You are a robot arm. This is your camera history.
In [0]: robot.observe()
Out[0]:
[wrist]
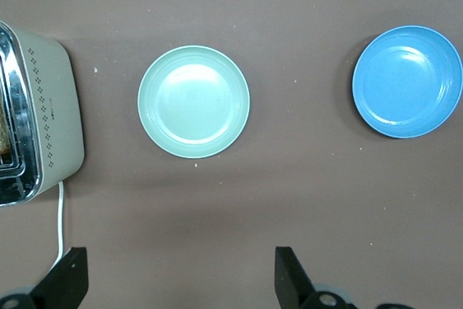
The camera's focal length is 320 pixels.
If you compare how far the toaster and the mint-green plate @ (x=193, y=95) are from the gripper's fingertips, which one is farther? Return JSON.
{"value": "mint-green plate"}
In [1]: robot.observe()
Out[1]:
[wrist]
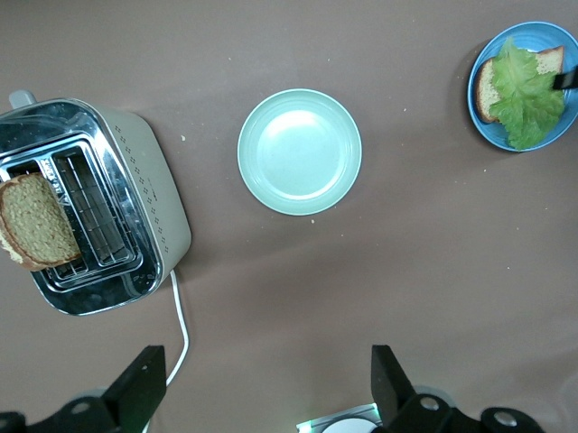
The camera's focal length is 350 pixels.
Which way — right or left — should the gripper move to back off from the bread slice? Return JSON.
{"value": "right"}
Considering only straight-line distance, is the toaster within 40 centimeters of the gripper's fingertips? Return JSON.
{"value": true}
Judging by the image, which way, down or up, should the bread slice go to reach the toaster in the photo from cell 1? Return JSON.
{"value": "up"}
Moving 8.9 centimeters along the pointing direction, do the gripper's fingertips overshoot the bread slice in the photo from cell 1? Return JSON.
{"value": false}
